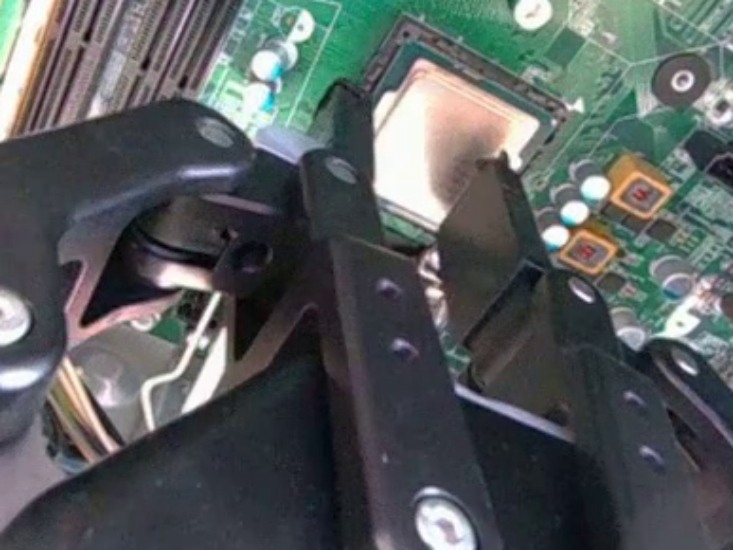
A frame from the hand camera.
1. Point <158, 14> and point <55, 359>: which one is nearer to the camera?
Point <55, 359>.
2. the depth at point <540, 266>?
Approx. 12.3 centimetres.
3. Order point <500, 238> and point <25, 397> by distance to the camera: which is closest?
Point <25, 397>.
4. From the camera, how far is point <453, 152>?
Approx. 16.1 centimetres.
